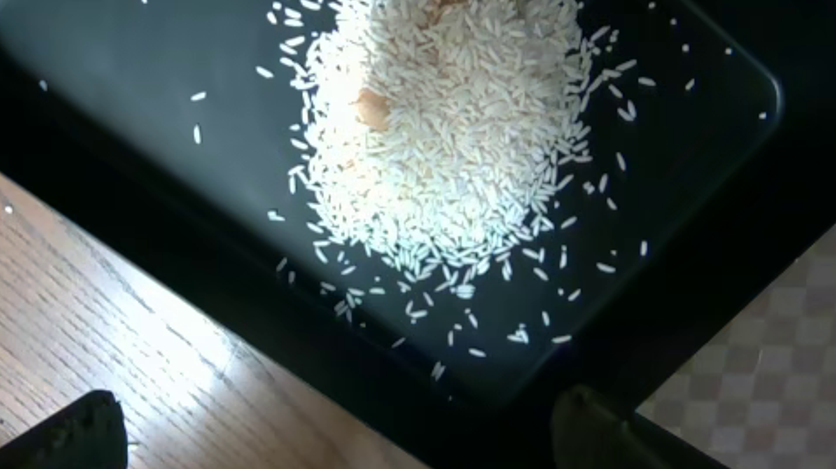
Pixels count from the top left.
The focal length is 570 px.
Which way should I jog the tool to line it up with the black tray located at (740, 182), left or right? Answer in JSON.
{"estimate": "right"}

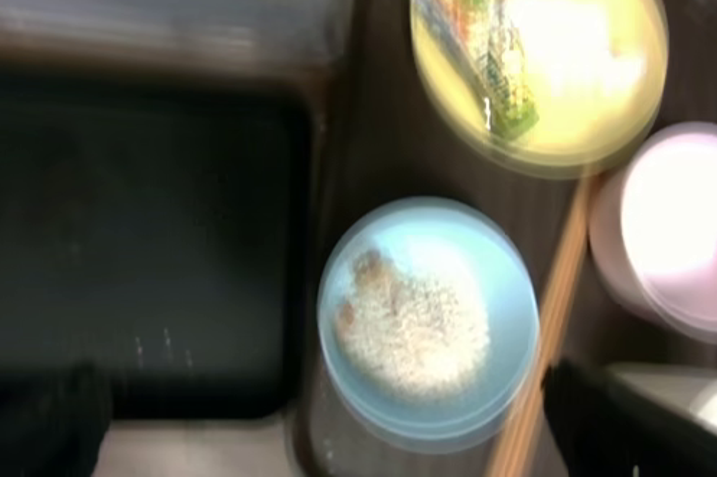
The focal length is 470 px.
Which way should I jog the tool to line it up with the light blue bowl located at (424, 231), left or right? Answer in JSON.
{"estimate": "right"}

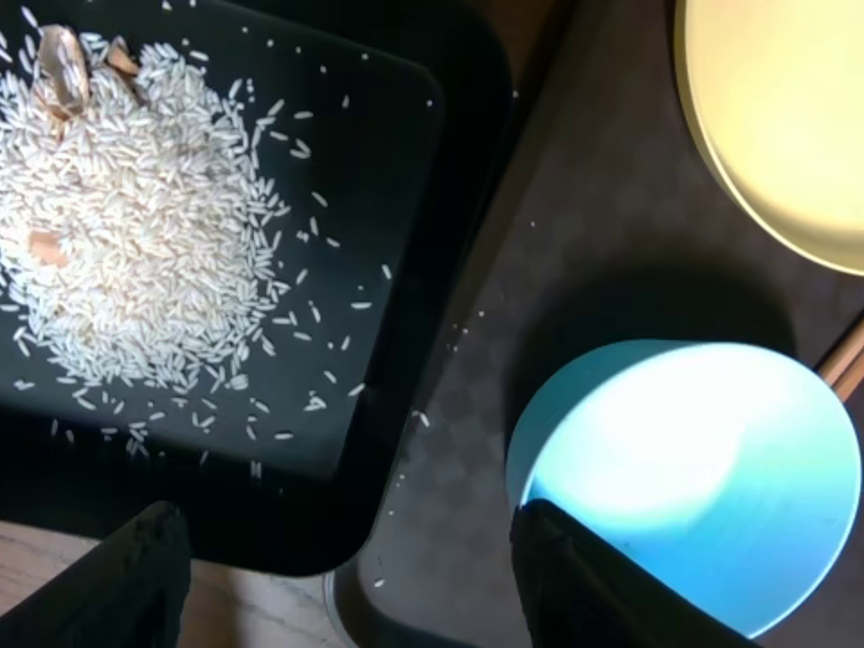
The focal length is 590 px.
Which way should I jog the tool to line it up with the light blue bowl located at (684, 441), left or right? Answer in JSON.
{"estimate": "right"}

